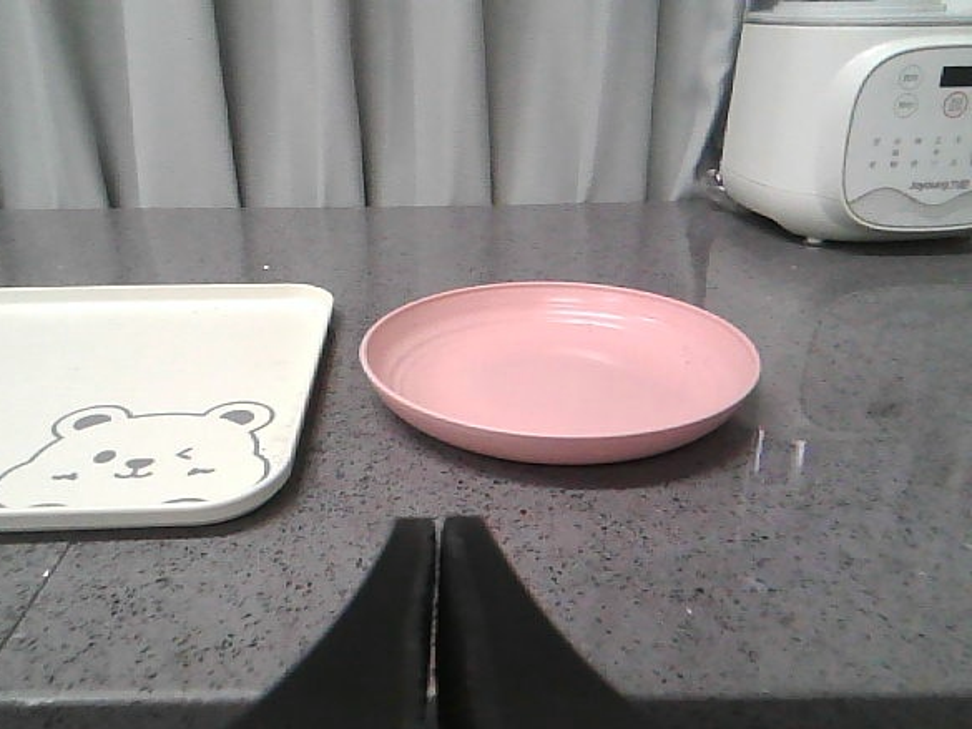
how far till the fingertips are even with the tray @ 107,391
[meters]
0.301 m

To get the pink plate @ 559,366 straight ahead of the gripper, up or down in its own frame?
down

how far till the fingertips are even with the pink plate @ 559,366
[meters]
0.318 m

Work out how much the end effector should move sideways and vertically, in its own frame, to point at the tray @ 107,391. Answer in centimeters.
left: 17.1 cm, down: 9.2 cm

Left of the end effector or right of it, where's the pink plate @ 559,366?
right

